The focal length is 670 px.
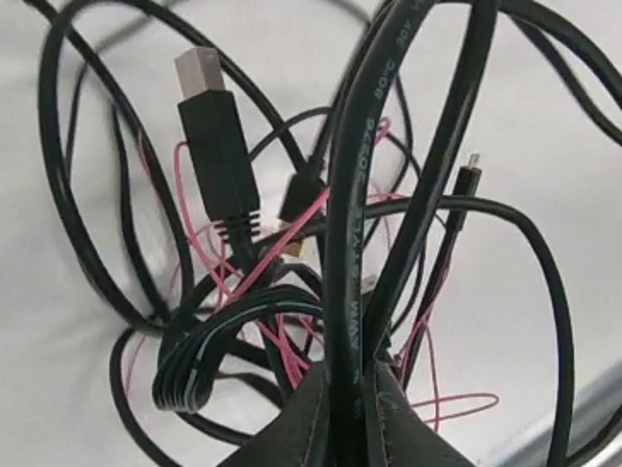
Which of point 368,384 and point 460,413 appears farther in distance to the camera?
point 460,413

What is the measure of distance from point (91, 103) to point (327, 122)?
4.52 inches

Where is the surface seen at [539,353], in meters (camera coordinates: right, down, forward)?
(0.139, 0.074, 0.400)

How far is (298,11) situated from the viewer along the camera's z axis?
0.371 m

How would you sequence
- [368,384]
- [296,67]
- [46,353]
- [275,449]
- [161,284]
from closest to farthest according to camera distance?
[275,449] < [368,384] < [46,353] < [161,284] < [296,67]

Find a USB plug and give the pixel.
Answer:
(207, 98)

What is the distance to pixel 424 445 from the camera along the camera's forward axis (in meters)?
0.091

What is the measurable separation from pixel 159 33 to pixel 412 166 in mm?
151

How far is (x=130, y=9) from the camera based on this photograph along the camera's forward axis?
1.109 ft

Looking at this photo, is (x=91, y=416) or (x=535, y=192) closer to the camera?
(x=91, y=416)

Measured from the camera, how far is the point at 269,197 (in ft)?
1.148

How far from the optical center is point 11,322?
29.8cm

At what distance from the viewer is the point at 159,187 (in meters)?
0.328

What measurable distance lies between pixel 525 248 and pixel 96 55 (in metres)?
0.262

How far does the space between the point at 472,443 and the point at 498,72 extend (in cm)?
22.6

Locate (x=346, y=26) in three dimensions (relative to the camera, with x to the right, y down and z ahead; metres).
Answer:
(0.018, -0.113, 0.380)

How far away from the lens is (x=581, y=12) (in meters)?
0.449

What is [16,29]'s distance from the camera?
1.042 ft
